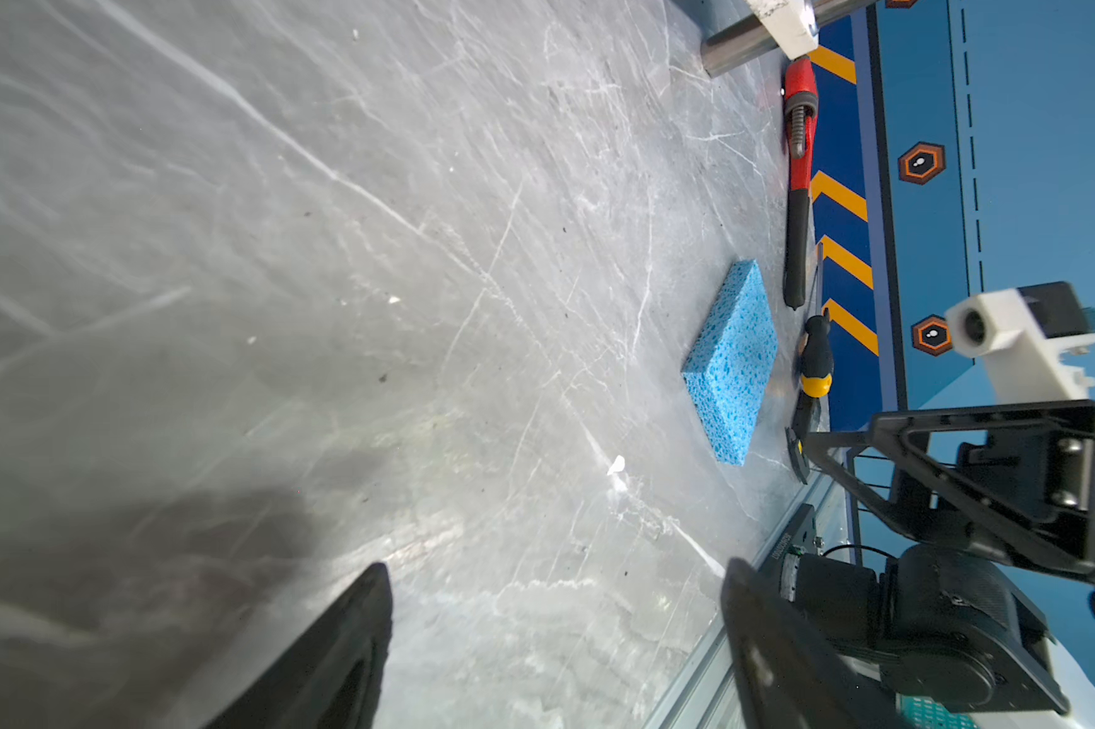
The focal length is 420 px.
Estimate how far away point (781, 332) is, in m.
0.403
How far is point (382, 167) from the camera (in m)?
0.121
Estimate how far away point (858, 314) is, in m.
0.562
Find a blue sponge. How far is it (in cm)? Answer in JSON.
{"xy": [727, 370], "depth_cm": 26.3}
